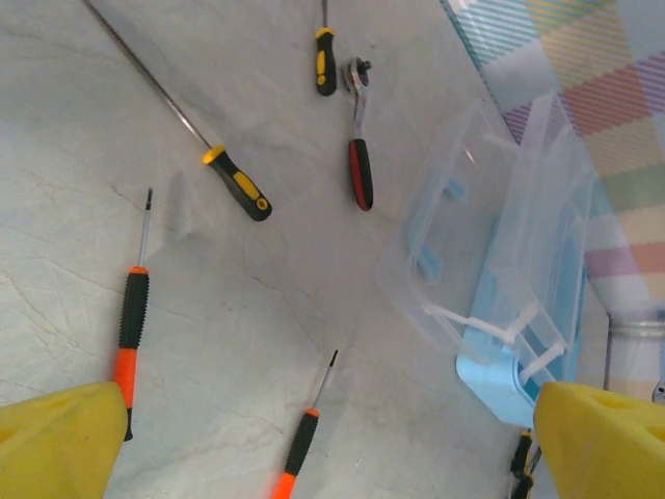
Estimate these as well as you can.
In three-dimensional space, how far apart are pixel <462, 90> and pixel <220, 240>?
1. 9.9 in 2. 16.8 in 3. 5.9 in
2

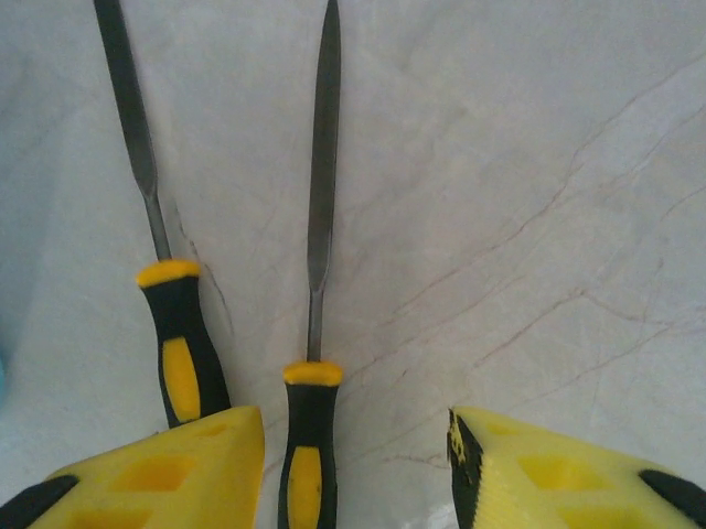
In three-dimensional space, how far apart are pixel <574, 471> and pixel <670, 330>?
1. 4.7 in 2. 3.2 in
2

